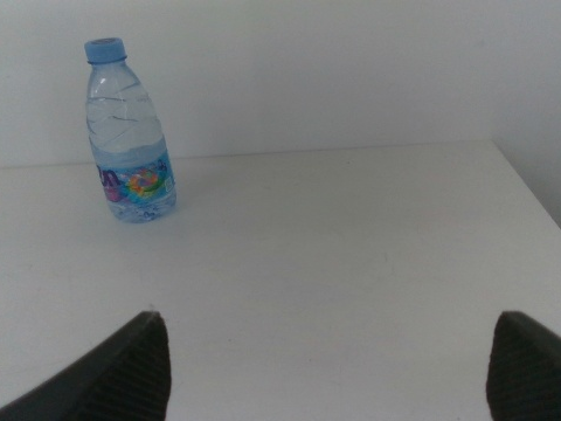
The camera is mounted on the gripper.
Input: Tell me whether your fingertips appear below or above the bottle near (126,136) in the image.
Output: below
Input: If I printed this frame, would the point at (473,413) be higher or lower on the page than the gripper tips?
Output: lower
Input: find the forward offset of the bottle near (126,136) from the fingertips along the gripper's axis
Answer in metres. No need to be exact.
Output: 0.37
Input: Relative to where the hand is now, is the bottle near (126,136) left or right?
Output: left
